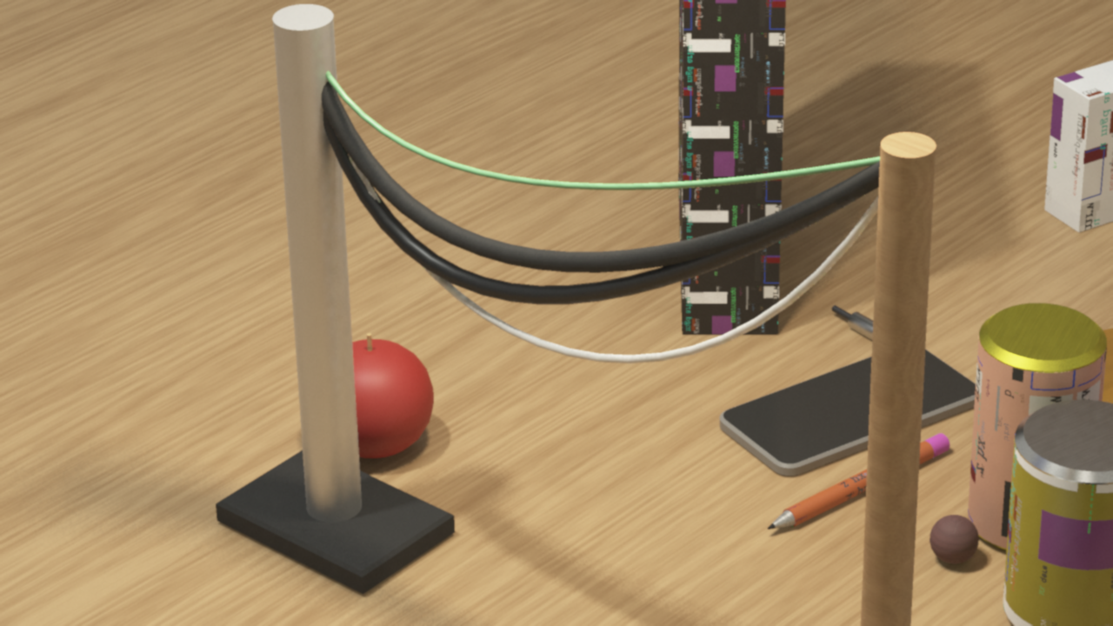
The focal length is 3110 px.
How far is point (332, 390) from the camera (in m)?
1.621
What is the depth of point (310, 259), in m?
1.580
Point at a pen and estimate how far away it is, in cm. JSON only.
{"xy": [847, 489], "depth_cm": 169.2}
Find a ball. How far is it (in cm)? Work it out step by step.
Position in the image: (954, 539)
Edge pixels: (929, 539), (978, 539)
Apparent size = 978 - 929 = 49 px
True size ≈ 2.5 cm
Distance from the camera = focal length · true size / apparent size = 3110 · 2.5 / 49 = 158.7 cm
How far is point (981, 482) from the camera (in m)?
1.644
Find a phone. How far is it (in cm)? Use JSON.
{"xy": [833, 415], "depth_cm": 175.8}
